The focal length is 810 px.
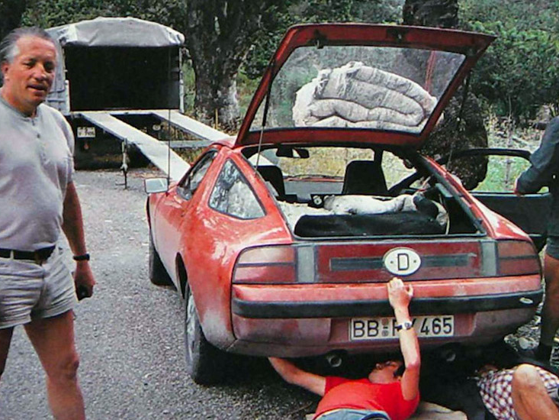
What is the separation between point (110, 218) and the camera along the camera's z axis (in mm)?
10668

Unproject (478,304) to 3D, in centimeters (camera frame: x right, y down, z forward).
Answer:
(103, 49, 422)

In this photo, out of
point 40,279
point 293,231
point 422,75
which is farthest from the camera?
point 422,75

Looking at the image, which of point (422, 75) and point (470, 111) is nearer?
point (422, 75)

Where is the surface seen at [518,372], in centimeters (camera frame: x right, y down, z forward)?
(108, 73, 371)

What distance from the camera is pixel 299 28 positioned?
4.44m

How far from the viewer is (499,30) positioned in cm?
2599

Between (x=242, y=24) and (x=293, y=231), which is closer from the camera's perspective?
(x=293, y=231)

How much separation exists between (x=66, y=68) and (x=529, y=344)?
1466 centimetres

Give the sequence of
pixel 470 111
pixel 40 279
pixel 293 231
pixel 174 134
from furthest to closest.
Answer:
1. pixel 174 134
2. pixel 470 111
3. pixel 293 231
4. pixel 40 279

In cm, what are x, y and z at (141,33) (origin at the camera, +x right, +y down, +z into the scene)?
(-276, -352, 1623)

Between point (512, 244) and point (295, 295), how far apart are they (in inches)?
49.9

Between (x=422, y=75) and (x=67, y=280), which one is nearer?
(x=67, y=280)

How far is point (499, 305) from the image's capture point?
426 cm

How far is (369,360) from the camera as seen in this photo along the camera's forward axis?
4.56 metres

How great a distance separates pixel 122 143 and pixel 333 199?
10.0 m

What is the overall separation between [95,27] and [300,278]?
42.5 feet

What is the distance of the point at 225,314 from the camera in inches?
165

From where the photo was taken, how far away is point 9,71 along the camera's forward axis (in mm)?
3180

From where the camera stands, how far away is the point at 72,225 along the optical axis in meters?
3.70

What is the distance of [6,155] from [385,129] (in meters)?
2.93

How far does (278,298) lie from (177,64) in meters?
14.0

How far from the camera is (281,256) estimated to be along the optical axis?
4.10 meters
